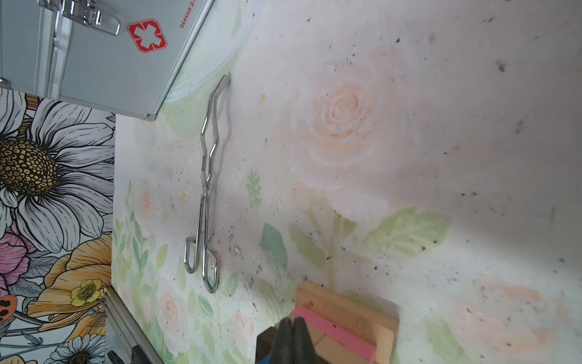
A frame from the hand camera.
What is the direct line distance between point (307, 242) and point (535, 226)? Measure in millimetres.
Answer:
135
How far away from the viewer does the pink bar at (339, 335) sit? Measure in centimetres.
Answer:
14.2
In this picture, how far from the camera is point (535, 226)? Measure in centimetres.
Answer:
10.8
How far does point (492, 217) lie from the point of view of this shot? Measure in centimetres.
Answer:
11.8
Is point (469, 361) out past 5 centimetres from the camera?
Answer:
yes
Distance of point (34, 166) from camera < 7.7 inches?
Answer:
no
